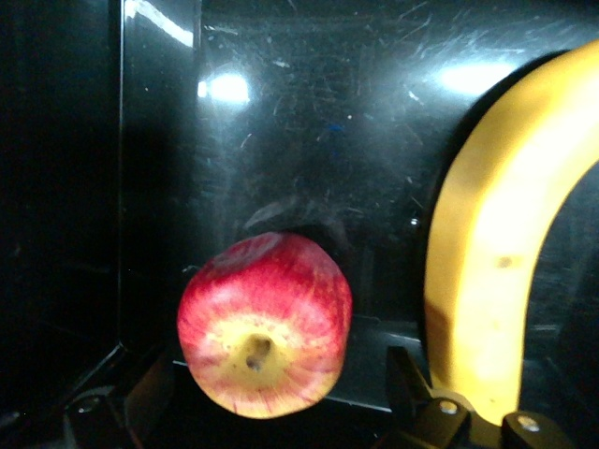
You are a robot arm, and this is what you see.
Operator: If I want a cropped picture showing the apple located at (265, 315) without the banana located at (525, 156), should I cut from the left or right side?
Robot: Right.
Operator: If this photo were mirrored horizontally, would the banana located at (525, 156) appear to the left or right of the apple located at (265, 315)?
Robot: Left.
